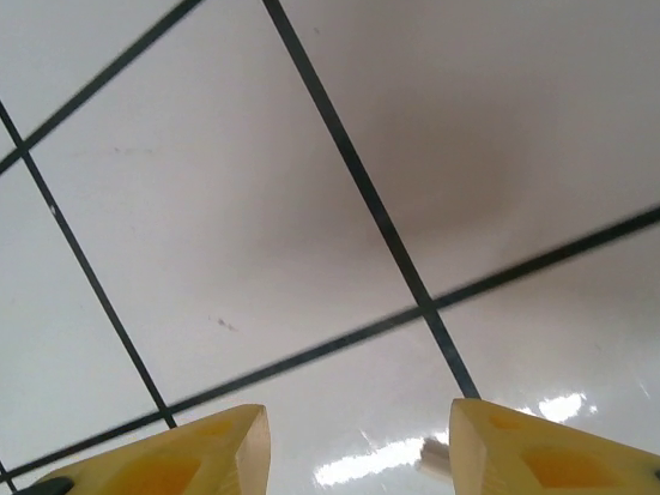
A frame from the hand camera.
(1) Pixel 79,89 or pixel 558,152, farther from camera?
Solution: Pixel 79,89
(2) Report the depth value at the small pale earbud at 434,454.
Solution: 12.8 centimeters
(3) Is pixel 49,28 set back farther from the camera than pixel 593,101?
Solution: Yes
